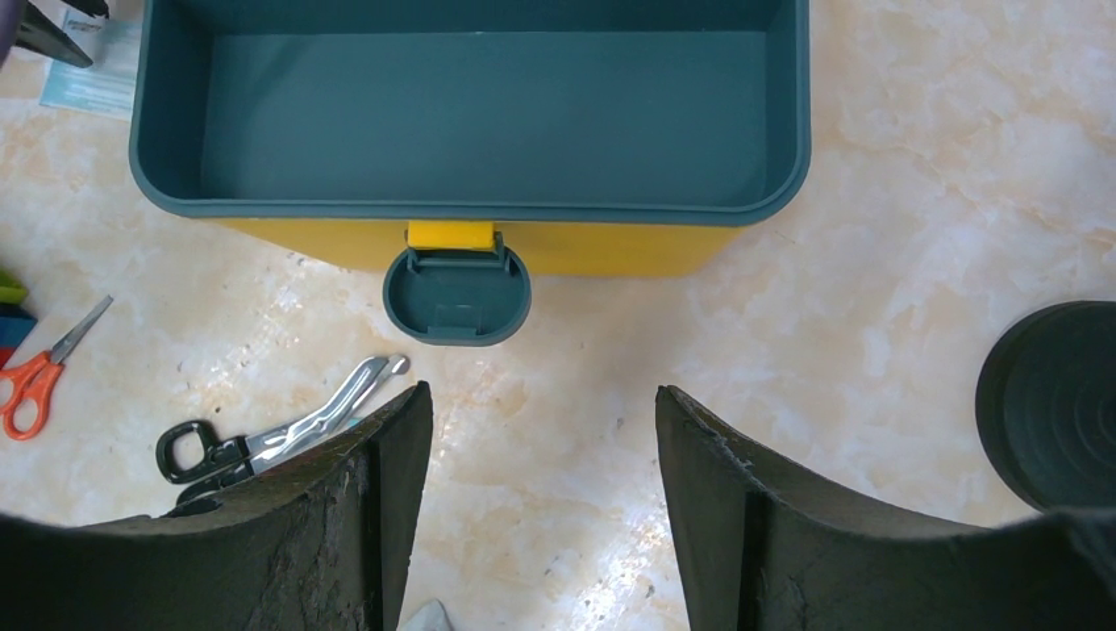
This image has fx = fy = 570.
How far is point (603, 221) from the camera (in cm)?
17.1
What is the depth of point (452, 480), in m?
0.295
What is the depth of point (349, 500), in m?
0.087
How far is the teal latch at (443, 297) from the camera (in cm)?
18.9
